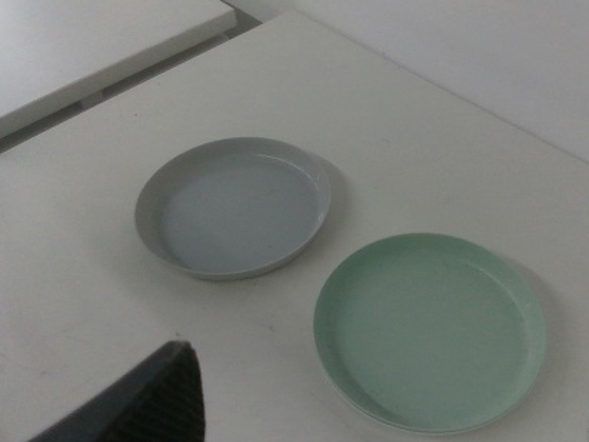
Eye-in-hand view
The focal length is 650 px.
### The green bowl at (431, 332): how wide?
About 7.3 in across.

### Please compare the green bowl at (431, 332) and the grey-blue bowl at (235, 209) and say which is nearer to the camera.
I'd say the green bowl.

